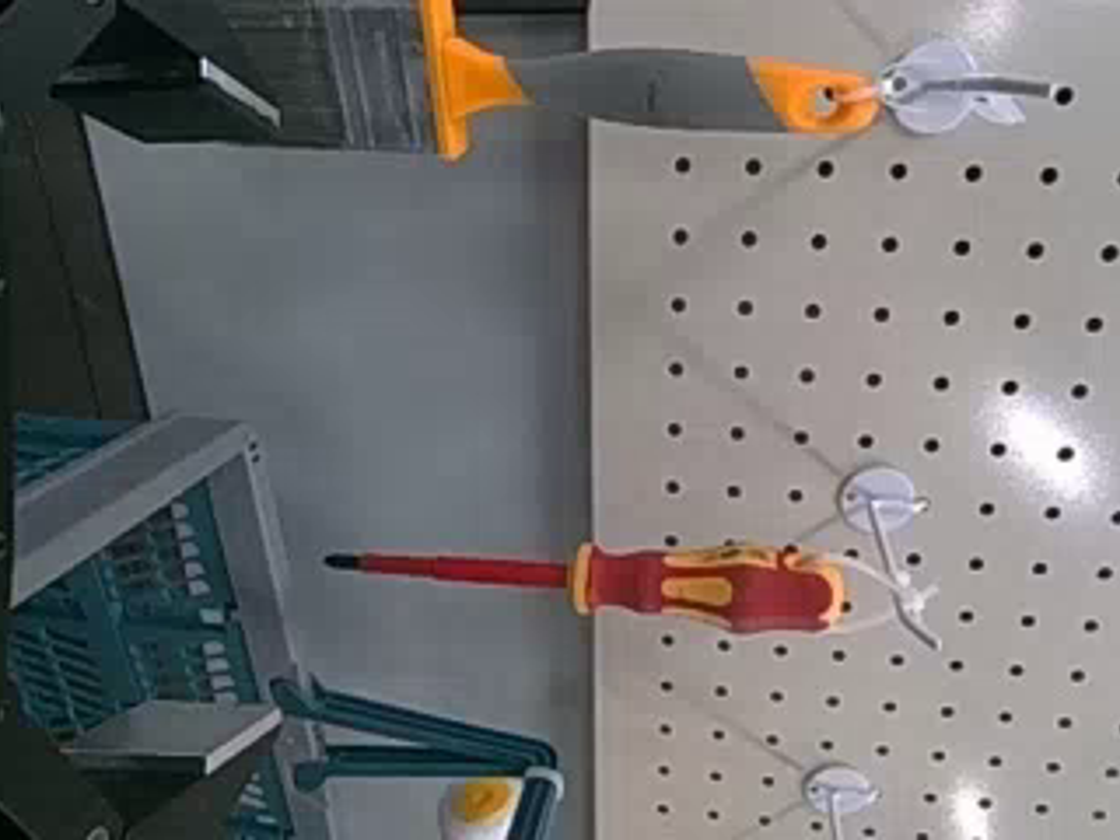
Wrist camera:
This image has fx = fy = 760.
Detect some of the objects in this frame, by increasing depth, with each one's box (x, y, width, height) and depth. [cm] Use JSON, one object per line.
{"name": "paint brush", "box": [220, 0, 662, 161], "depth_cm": 24.2}
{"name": "red and yellow screwdriver", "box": [326, 542, 518, 92], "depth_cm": 26.9}
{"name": "white hook", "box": [878, 38, 179, 95], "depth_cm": 28.2}
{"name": "teal plastic basket", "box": [7, 416, 287, 424], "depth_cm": 31.7}
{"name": "white hook", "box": [840, 466, 102, 185], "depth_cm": 34.6}
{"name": "white hook", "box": [802, 763, 80, 77], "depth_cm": 40.8}

